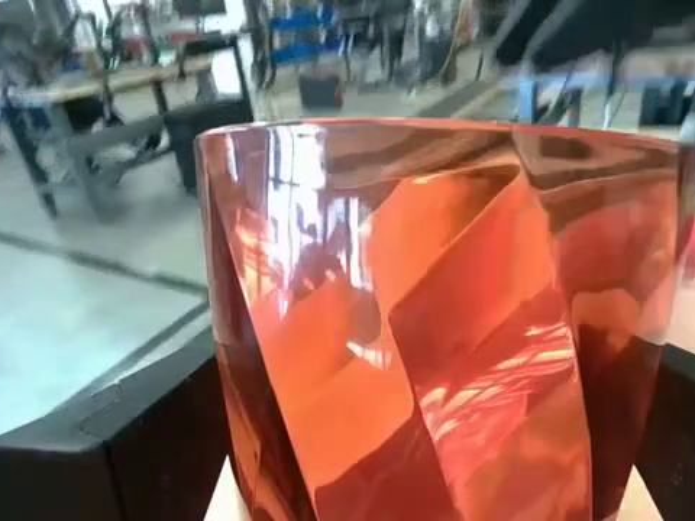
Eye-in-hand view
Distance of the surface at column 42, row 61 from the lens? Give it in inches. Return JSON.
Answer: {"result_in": 131.9}
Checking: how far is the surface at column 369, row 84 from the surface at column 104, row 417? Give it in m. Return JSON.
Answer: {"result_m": 5.501}
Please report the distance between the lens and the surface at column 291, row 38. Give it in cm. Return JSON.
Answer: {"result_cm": 487.9}
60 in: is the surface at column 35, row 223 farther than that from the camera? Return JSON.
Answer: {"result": true}
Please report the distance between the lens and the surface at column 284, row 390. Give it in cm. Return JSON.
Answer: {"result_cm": 6.8}
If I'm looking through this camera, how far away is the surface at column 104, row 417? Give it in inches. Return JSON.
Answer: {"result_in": 2.6}
